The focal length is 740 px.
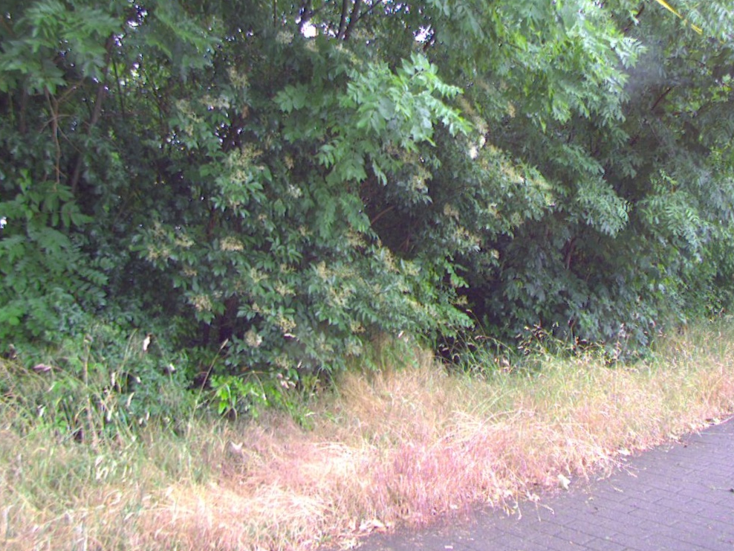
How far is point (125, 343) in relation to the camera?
14.8 ft

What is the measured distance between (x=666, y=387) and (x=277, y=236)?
4.58 metres

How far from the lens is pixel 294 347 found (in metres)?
4.99

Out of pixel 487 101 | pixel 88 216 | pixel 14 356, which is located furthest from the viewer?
pixel 487 101

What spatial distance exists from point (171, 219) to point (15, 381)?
1.35m

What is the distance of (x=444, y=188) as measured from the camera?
6.51m

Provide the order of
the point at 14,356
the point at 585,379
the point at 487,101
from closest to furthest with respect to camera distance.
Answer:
the point at 14,356
the point at 487,101
the point at 585,379

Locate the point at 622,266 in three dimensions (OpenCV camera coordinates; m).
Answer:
(3.11, -0.10, 9.21)

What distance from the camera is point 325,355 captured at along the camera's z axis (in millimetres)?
5128

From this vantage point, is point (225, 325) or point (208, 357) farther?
point (225, 325)

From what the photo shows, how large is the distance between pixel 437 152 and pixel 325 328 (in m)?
1.88

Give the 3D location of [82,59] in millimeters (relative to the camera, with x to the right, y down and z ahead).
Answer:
(-1423, -1037, 3599)

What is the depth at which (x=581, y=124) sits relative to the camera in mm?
7776

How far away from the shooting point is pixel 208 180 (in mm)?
4411

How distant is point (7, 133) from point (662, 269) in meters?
8.45

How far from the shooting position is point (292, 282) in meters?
4.60

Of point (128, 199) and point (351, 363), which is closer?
point (128, 199)

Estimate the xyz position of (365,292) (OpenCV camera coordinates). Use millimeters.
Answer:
(-9, 122, 5484)

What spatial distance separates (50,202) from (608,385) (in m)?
4.53

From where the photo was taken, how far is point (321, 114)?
174 inches

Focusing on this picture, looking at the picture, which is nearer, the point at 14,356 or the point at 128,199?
the point at 14,356

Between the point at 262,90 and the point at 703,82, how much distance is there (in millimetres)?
4743

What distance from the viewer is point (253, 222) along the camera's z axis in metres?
4.74
